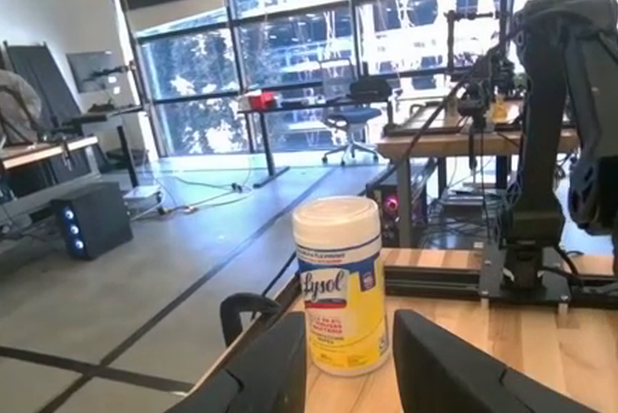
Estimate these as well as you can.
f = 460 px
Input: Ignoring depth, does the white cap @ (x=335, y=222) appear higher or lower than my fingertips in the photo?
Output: higher
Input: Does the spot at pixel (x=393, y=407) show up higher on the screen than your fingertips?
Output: no
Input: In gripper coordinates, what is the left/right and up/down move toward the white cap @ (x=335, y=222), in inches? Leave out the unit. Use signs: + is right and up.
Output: 0.6, -3.9
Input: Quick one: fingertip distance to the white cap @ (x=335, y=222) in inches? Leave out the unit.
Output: 16.2
